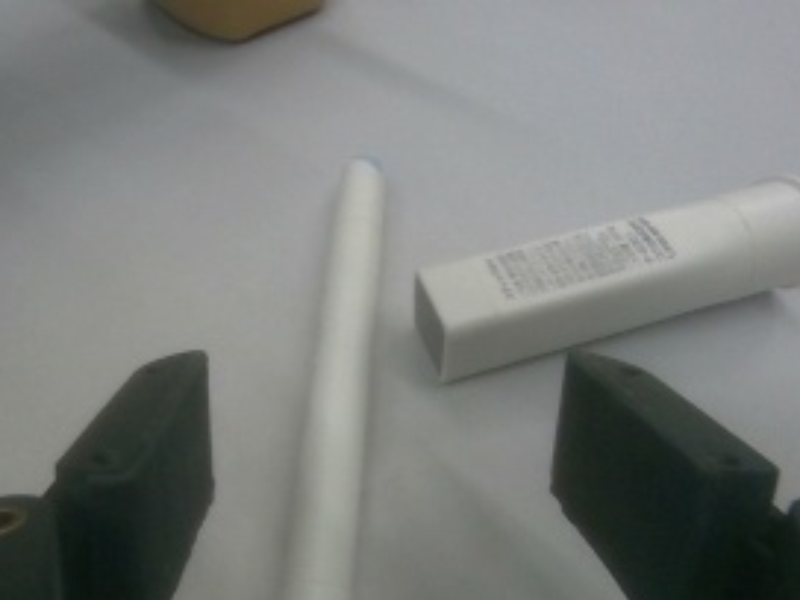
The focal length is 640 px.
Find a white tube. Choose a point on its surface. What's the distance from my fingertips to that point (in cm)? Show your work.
Where the fingertips would meet: at (379, 390), depth ≈ 11.2 cm
White tube: at (519, 301), depth ≈ 13.1 cm
Ahead = object depth − fingertip depth = 13.1 − 11.2 = 1.9 cm
Right of the fingertips ≈ 3.0 cm
Down from the fingertips ≈ -1.7 cm
Total distance = √(ahead² + right² + down²) = √(1.9² + 3.0² + (-1.7)²) = 3.9 cm
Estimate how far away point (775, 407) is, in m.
0.14
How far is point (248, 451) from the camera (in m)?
0.14
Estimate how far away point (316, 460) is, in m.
0.12
